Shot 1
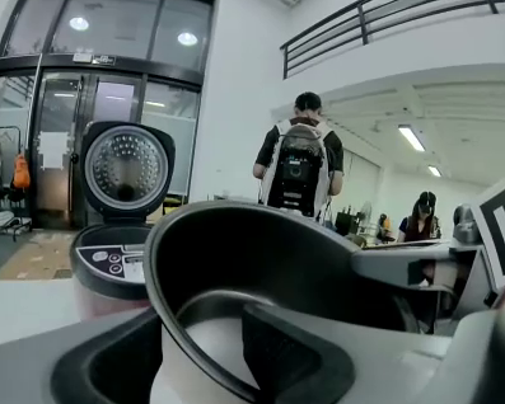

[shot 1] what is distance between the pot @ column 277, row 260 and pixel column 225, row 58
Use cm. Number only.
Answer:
339
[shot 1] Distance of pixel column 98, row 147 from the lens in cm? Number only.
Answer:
37
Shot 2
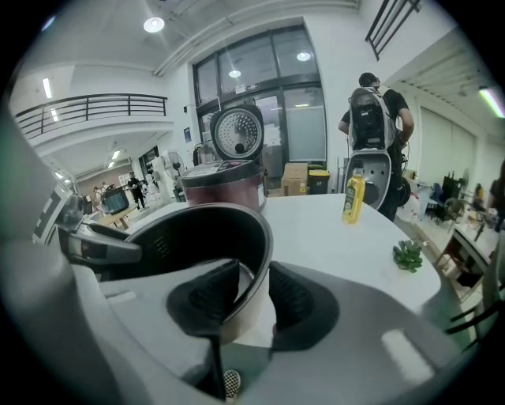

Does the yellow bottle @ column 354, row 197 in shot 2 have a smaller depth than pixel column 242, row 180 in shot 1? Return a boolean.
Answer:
True
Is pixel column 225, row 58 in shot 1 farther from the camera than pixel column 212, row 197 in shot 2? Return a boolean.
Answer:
True
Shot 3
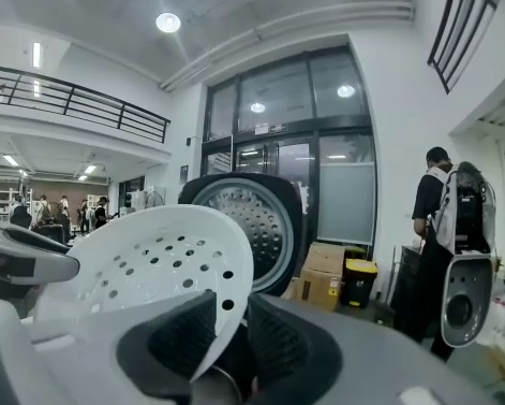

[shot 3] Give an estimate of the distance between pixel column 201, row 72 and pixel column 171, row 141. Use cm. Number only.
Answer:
198
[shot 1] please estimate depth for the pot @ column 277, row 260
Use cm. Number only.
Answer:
19
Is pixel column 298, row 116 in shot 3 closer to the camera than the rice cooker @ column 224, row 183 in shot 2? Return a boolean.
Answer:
False
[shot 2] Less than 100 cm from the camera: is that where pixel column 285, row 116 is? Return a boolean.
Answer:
False
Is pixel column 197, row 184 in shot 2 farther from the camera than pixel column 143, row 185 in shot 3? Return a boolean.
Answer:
False
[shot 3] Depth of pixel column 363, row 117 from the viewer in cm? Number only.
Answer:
223
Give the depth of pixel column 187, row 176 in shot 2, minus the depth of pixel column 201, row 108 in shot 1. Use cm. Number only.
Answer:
-247
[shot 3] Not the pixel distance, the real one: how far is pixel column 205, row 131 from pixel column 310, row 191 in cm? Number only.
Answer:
287
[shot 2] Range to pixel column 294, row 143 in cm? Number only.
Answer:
253
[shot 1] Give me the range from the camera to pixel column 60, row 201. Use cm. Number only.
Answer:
191
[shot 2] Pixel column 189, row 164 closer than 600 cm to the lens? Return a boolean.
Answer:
True
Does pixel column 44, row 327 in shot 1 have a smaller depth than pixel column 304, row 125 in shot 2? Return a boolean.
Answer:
True
